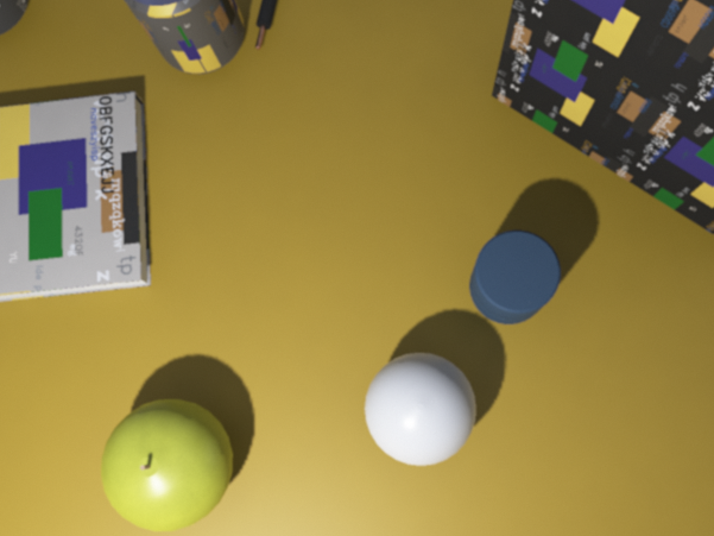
From the lens, the spot at pixel (365, 49) is about 22 in away.
Between the spot at pixel (467, 494) and the ball located at (419, 409), the distance is 4 in.
The depth at the ball located at (419, 409) is 17 in.
